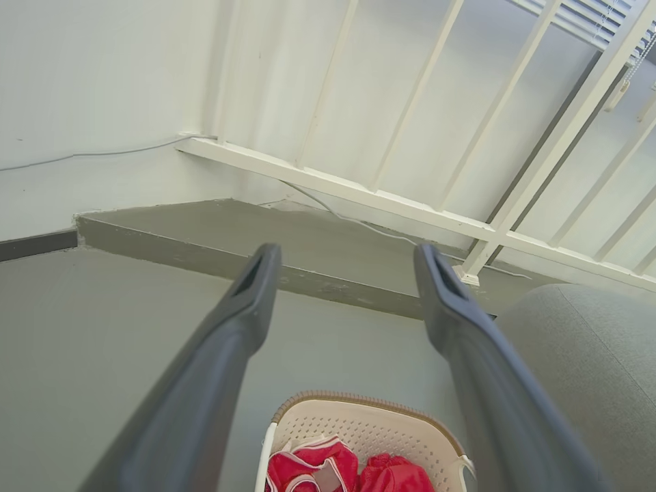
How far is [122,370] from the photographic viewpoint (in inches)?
21.57

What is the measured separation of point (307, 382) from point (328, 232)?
1.478ft

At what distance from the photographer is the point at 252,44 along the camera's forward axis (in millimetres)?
714

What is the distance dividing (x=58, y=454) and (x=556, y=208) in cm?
131.1

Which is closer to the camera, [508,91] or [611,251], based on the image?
[508,91]

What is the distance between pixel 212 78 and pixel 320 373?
648 millimetres

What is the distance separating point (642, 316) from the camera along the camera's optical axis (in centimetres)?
56.1

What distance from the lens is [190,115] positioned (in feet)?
2.350

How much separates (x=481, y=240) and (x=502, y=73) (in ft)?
1.539

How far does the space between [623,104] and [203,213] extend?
115.0cm

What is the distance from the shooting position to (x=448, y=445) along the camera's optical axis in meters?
0.478

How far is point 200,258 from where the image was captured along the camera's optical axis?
757 millimetres

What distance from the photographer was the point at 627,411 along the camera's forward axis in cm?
43.0

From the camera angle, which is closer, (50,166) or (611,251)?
(50,166)

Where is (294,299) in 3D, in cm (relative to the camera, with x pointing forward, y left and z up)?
(80.5, 7.9, -12.7)

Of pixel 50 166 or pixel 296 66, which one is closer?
pixel 50 166

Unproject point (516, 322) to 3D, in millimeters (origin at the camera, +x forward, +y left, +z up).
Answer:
(642, -368, -148)

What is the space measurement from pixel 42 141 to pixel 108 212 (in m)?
0.198

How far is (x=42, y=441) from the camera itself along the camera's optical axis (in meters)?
0.436

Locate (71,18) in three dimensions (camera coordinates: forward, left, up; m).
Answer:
(0.480, 0.392, 0.346)

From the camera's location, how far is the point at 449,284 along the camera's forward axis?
87 millimetres
